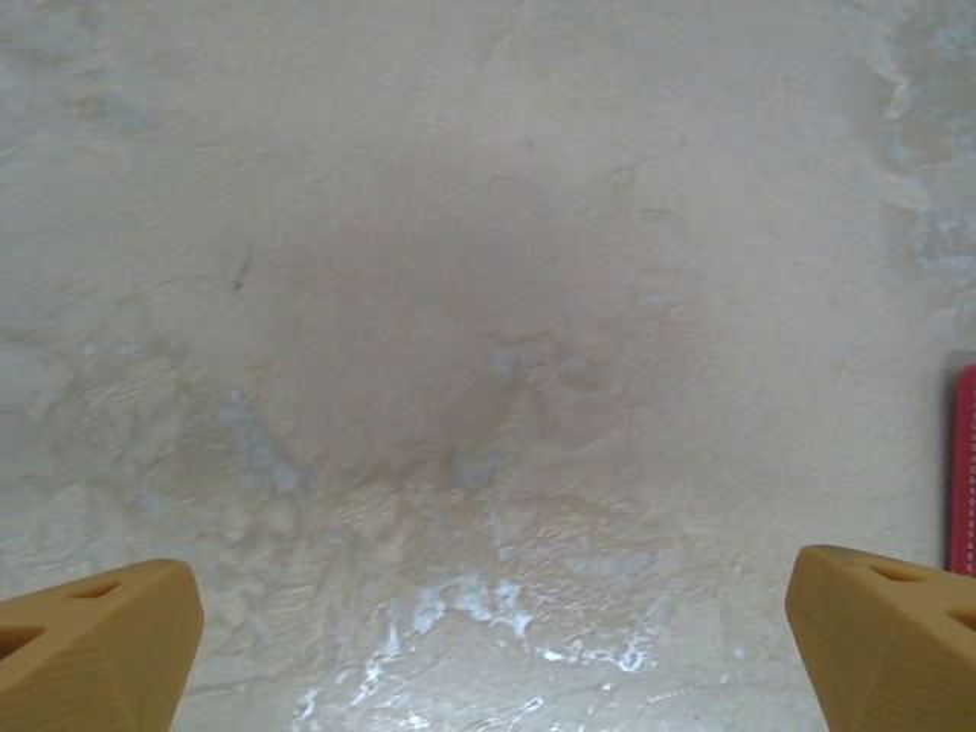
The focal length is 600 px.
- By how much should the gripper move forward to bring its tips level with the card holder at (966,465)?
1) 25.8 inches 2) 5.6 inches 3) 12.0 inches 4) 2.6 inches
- 4
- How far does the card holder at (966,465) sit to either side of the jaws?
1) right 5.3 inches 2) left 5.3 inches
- 1
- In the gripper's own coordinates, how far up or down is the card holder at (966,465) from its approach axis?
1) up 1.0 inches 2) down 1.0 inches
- 2
